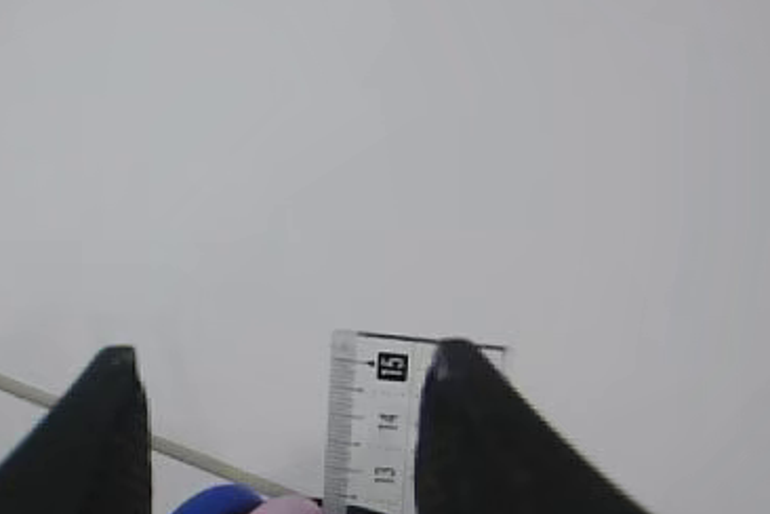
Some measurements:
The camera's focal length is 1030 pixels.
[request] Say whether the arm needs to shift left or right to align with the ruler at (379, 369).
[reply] right
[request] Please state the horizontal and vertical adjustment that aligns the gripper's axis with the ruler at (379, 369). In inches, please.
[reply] right: 0.7; down: 1.2
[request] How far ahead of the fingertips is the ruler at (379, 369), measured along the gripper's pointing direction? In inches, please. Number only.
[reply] 1.6
